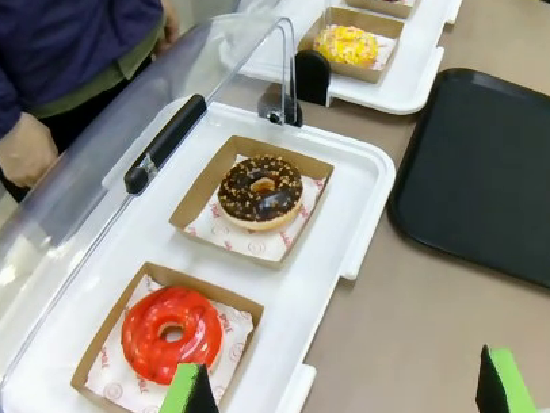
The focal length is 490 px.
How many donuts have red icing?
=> Just one
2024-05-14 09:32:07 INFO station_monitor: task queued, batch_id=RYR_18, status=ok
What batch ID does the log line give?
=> RYR_18
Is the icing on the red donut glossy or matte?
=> Glossy
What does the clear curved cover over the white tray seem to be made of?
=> It seems to be made of clear plastic.
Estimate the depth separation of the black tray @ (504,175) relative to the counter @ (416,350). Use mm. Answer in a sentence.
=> The black tray @ (504,175) is farther from the camera than the counter @ (416,350) by 134 mm.
